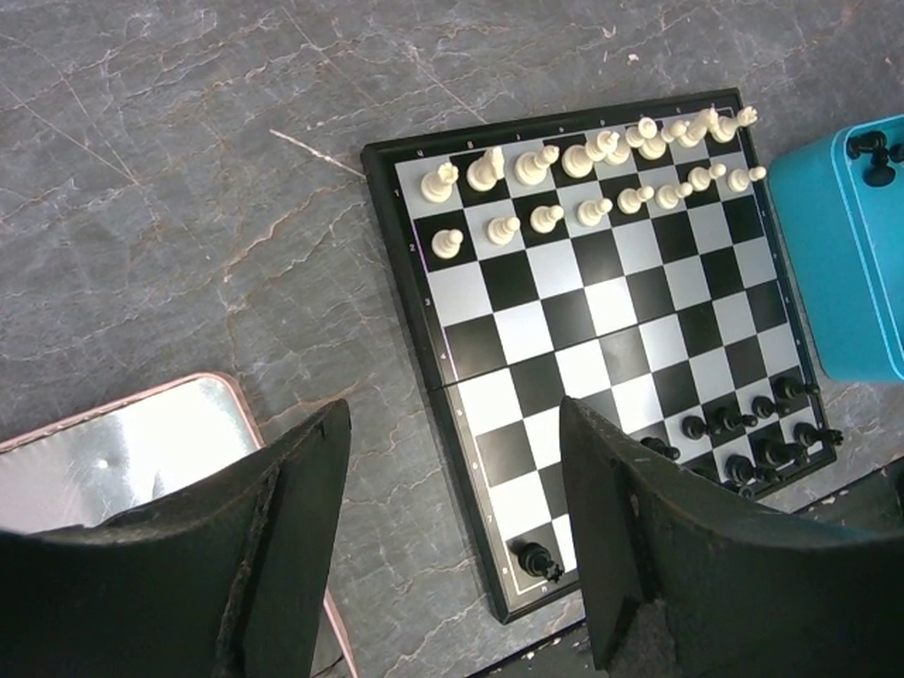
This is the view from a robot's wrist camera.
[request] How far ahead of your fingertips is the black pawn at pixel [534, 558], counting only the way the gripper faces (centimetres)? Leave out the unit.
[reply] 2.6
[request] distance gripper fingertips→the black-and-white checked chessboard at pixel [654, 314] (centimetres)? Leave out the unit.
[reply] 24.8
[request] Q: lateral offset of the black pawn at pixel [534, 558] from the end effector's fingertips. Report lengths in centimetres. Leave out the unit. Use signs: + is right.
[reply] 4.4
